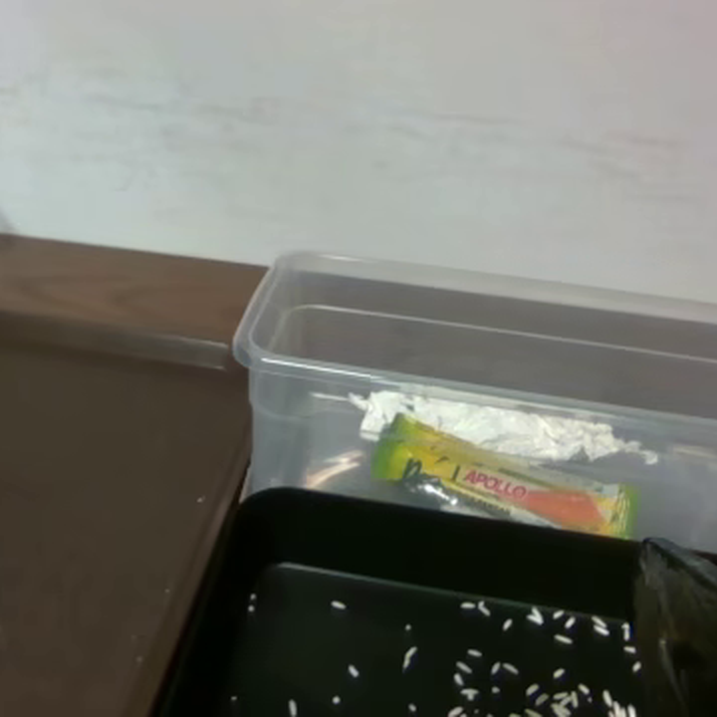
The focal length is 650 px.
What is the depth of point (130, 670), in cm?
25.6
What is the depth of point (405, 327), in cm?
39.5
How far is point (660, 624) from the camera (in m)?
0.084
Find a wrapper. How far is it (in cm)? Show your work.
Location: (516, 478)
Endpoints: (376, 442), (634, 511)
Size in pixels = √((634 − 376)² + (511 − 442)²) = 267 px
Actual size ≈ 12.9 cm
Distance = focal length × actual size / size in pixels = 650 × 12.9 / 267 = 31.4 cm
